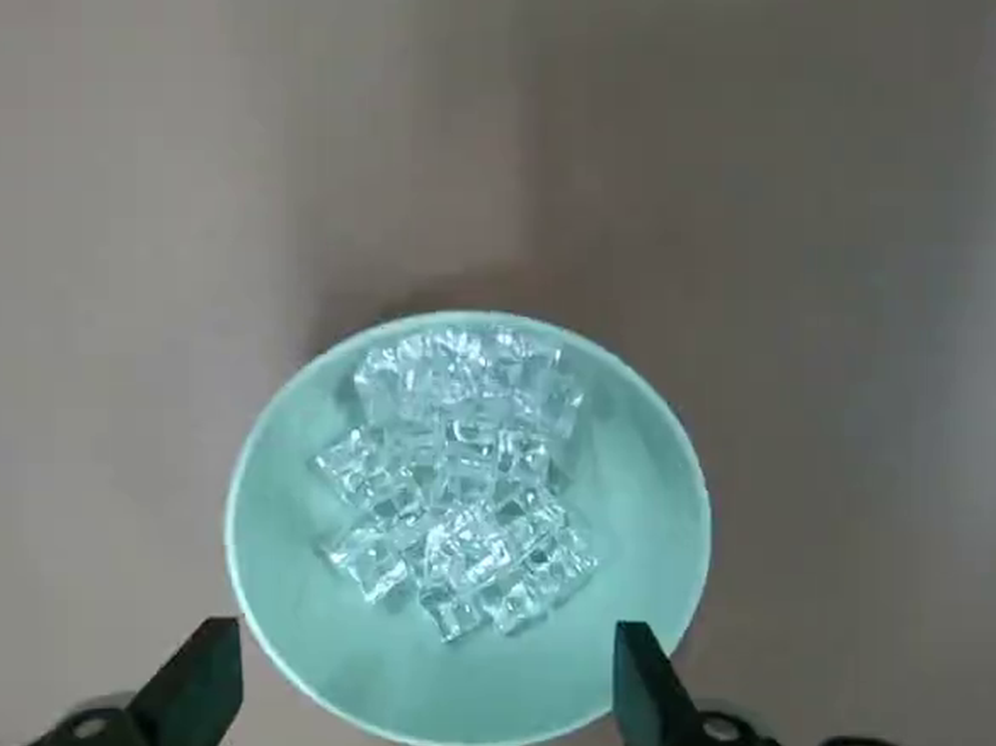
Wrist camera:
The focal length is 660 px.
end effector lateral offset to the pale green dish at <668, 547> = right: 2.7 inches
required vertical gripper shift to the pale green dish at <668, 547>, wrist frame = up: 0.3 inches
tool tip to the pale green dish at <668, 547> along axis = 1.6 inches
